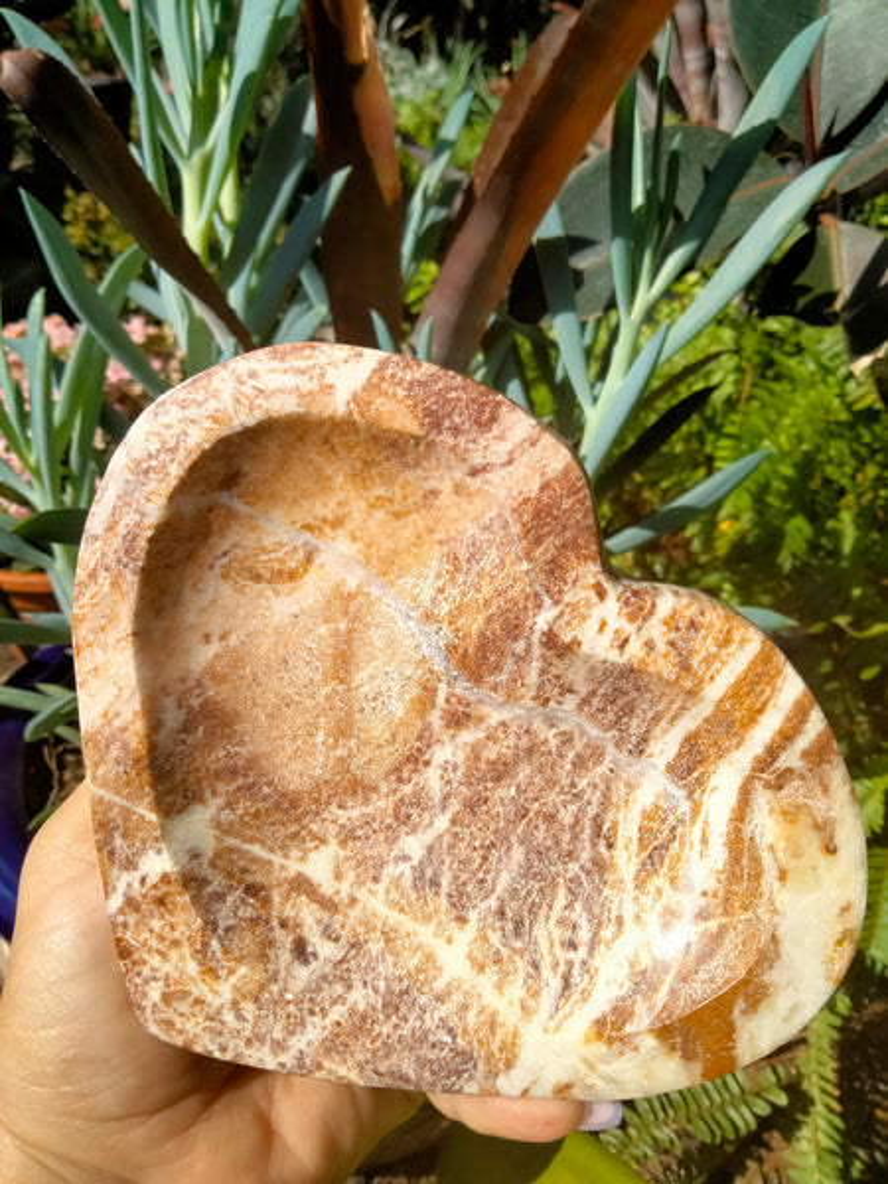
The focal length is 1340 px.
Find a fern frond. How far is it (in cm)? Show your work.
Location: (699, 1113)
Opposite edges: (608, 1147), (794, 1074)
Apparent size = √((794 − 608)² + (1147 − 1074)²) = 200 px
True size ≈ 7.5 cm
Depth = focal length × true size / apparent size = 1340 × 7.5 / 200 = 50.2 cm
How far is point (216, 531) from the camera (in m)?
0.36
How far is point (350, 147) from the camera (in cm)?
43.4
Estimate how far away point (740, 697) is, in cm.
36.1
